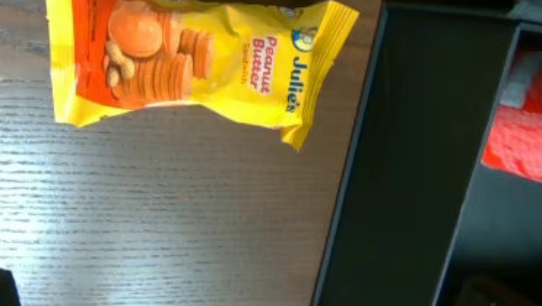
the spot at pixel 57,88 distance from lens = 18.3 cm.
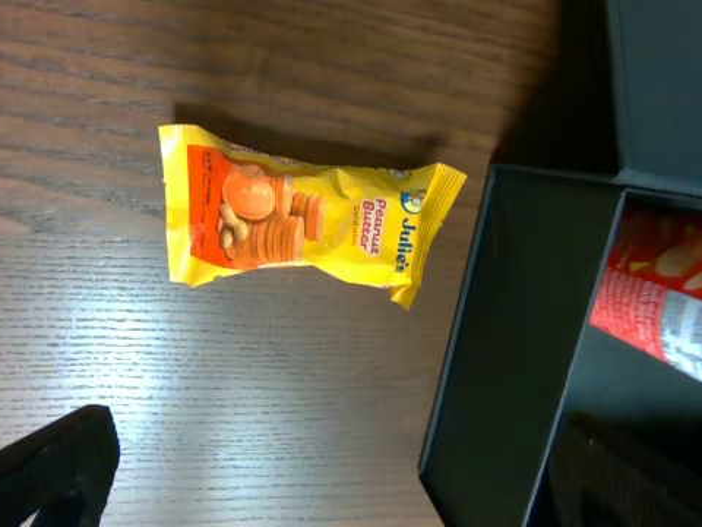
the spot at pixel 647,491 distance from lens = 6.9 cm.
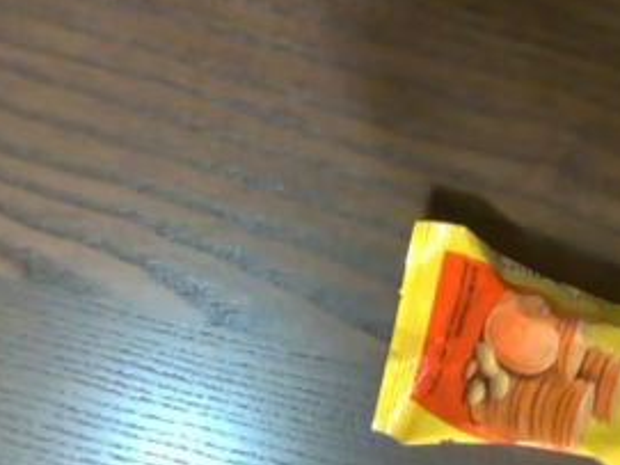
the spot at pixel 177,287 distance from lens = 23.2 cm.
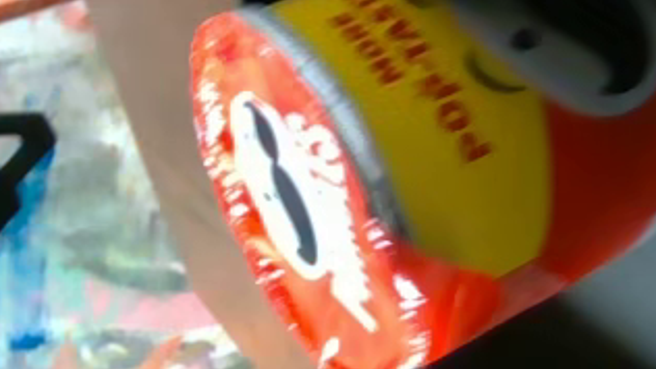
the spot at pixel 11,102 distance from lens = 105.0 cm.
